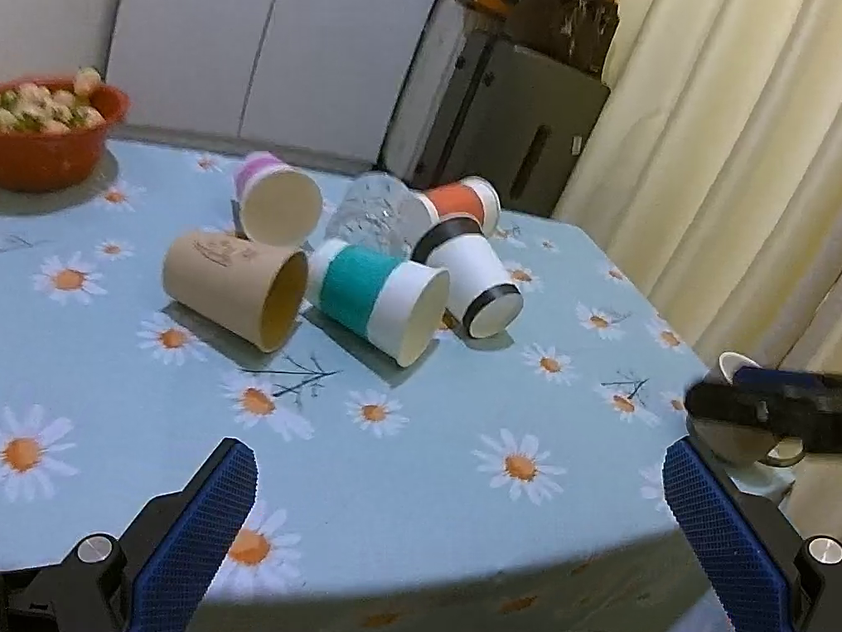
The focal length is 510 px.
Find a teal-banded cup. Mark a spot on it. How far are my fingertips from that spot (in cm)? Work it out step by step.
Where the fingertips would meet: at (461, 435), depth: about 13.1 cm
Teal-banded cup: at (384, 298), depth: about 33.9 cm
Ahead = object depth - fingertip depth = 33.9 - 13.1 = 20.8 cm
Right of the fingertips: about -5.2 cm
Down from the fingertips: about -3.7 cm
Total distance = sqrt(ahead^2 + right^2 + down^2) = sqrt(20.8^2 + (-5.2)^2 + (-3.7)^2) = 21.8 cm
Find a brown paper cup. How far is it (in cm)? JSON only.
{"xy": [246, 287], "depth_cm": 29.2}
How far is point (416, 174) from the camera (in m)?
1.58
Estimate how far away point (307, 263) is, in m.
0.34
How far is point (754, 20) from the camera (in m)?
0.95
